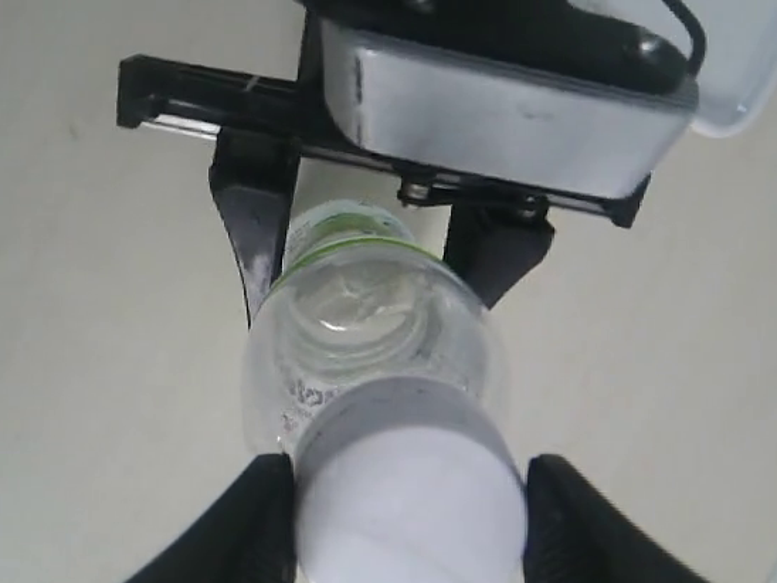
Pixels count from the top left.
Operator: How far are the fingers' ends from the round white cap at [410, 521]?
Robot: 2.1 cm
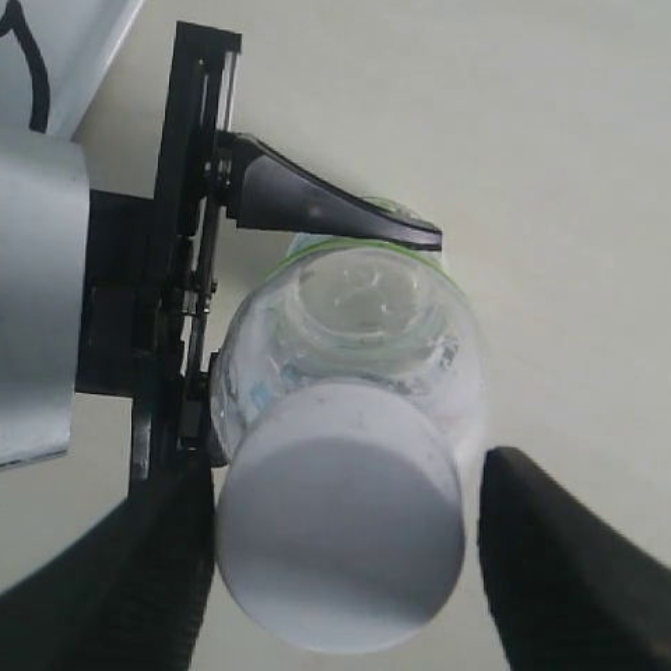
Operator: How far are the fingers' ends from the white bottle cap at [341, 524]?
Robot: 1.6 cm
